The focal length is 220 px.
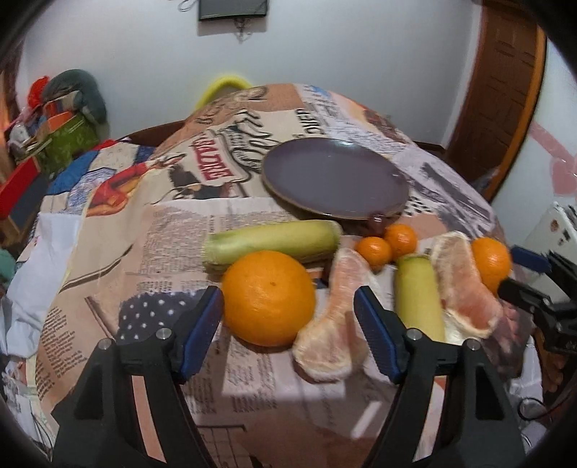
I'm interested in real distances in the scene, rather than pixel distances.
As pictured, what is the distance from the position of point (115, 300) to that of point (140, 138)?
0.843 m

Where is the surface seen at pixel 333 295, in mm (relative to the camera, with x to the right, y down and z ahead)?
(30, 44, 148)

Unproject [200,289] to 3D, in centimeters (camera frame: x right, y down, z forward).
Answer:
(-6.7, 4.3, 15.4)

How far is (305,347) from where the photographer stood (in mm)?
116

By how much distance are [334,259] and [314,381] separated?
0.093 m

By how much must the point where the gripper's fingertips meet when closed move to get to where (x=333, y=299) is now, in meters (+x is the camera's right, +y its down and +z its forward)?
(0.031, 0.011, 0.014)

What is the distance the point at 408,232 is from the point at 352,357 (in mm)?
129

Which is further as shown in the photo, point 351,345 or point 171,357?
point 351,345

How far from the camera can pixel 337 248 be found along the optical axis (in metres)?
0.182

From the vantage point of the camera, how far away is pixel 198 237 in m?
0.189

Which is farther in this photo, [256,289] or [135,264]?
[135,264]

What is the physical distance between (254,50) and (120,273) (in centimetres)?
142.5

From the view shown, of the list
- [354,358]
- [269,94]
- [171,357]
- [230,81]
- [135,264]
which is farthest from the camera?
[230,81]

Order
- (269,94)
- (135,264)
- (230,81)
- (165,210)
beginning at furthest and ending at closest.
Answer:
(230,81) > (269,94) > (165,210) > (135,264)

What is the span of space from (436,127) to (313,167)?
226.2 cm

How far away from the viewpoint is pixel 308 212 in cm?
23.4

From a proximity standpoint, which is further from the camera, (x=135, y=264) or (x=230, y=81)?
(x=230, y=81)

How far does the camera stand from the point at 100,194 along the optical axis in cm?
23.9

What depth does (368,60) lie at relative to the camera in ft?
3.783

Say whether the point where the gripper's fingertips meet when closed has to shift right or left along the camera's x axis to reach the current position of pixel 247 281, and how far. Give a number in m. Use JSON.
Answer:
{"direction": "left", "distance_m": 0.024}

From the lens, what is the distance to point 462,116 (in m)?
1.447

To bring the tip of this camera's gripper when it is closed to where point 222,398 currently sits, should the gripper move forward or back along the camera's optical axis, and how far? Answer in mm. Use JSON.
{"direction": "back", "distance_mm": 29}

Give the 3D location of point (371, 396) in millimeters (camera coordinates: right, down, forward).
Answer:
(53, 106, 107)

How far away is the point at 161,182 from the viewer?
23.8cm

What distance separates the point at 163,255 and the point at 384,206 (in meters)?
0.230

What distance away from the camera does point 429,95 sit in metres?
1.411

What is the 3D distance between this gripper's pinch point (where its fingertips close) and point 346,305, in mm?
41
